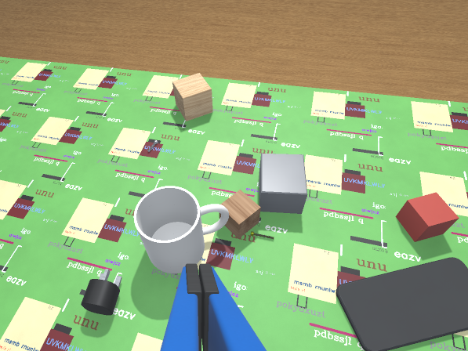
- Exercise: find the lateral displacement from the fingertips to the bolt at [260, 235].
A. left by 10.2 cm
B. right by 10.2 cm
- B. right by 10.2 cm
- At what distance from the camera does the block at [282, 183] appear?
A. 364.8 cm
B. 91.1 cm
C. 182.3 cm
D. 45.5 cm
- D. 45.5 cm
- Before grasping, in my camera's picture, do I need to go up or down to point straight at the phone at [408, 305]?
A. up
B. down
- B. down
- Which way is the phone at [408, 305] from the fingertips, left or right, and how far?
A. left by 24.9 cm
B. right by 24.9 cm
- B. right by 24.9 cm
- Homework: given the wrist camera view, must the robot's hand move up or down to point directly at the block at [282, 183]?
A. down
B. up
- B. up
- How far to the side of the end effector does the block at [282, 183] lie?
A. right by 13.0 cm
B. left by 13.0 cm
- A. right by 13.0 cm
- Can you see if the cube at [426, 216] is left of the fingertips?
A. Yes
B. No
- B. No
